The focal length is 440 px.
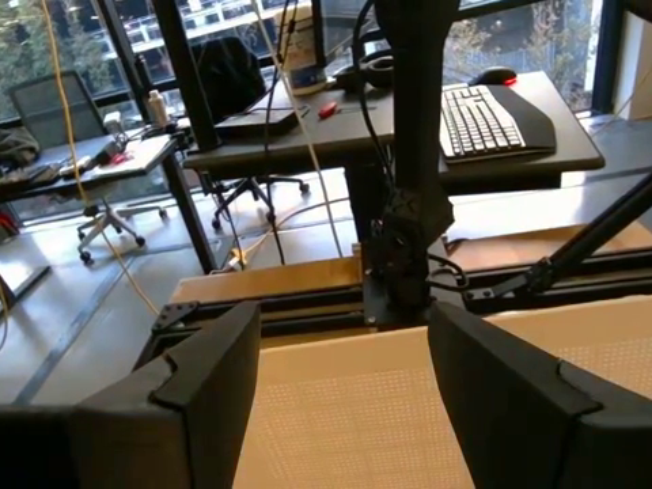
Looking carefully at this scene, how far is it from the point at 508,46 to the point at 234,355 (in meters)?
3.374

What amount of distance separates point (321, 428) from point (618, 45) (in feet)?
11.266

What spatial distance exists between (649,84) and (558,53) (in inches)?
21.87

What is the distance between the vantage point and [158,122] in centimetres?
229.1

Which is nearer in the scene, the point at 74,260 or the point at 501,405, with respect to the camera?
the point at 501,405

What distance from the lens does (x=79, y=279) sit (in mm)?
2832

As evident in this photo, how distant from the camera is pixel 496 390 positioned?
0.077 metres

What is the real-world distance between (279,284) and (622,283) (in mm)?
465

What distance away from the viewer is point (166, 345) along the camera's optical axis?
62.1 cm

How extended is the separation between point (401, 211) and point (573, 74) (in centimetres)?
314.0

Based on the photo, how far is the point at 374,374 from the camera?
0.284 m

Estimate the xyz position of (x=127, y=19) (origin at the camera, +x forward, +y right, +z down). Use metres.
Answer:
(3.167, -1.488, -1.680)

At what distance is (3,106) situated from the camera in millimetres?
3206

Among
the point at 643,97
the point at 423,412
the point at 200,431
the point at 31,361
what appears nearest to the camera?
the point at 200,431

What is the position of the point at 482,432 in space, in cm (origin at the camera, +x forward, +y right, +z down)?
(8.3, 2.9, 3.5)

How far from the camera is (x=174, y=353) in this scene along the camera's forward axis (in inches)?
2.97

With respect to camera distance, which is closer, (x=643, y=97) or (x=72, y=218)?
(x=643, y=97)

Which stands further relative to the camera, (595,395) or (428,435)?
(428,435)

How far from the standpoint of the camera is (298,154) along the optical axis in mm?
854

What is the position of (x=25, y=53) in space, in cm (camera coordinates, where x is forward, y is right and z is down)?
(303.9, -220.4, -140.0)

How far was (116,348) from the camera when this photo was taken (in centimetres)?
214.6

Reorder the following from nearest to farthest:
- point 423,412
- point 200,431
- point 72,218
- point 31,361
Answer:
1. point 200,431
2. point 423,412
3. point 31,361
4. point 72,218

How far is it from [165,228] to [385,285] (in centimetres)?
287.3
